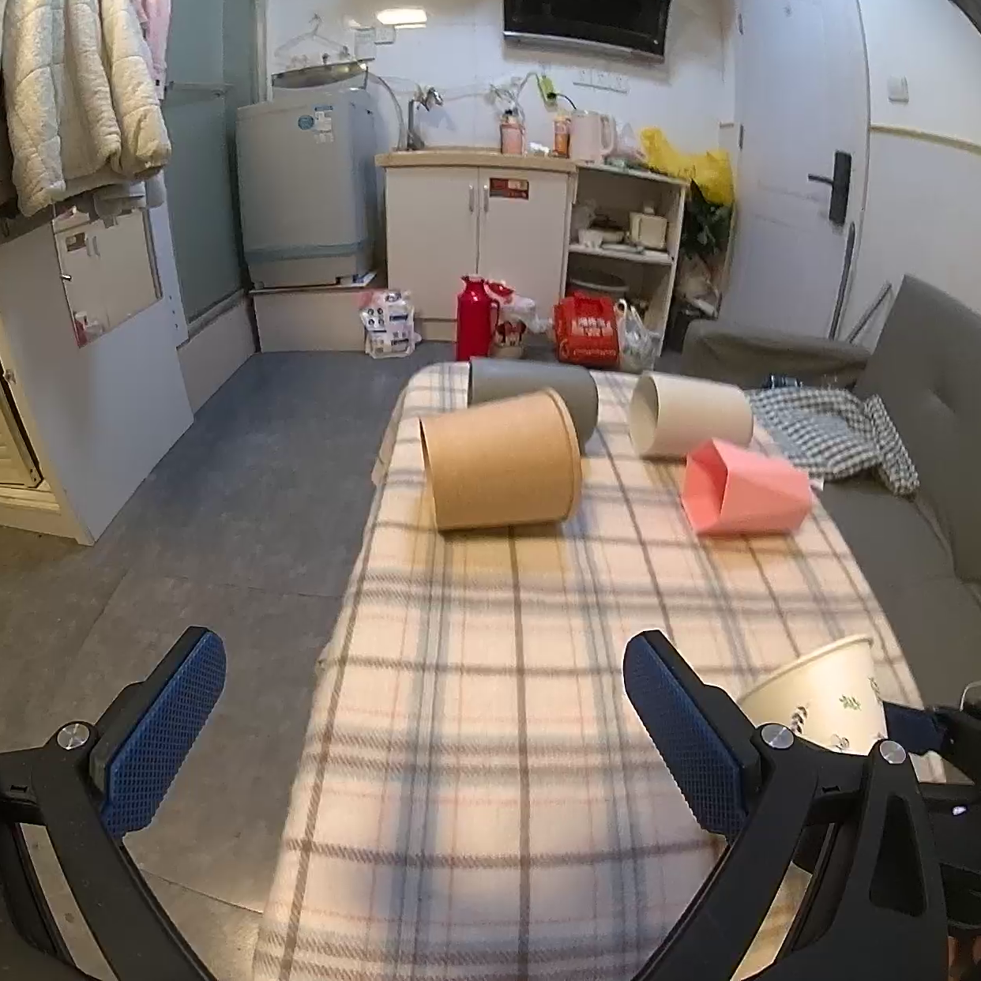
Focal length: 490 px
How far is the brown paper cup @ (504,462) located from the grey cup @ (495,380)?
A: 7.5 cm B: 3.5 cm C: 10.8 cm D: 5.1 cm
C
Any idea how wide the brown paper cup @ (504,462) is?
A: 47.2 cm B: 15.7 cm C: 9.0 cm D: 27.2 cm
C
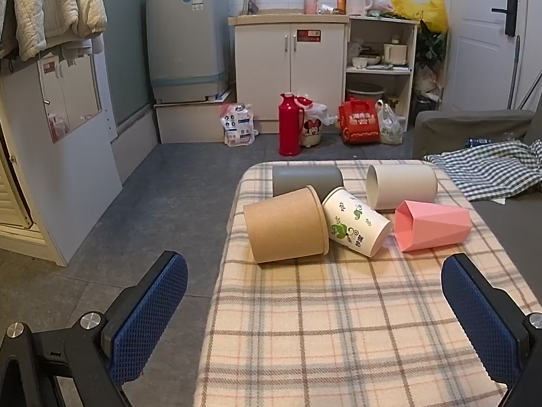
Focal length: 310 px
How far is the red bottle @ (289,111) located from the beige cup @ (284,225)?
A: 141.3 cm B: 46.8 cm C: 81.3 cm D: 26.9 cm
A
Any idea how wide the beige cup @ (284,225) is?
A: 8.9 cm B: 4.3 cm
A
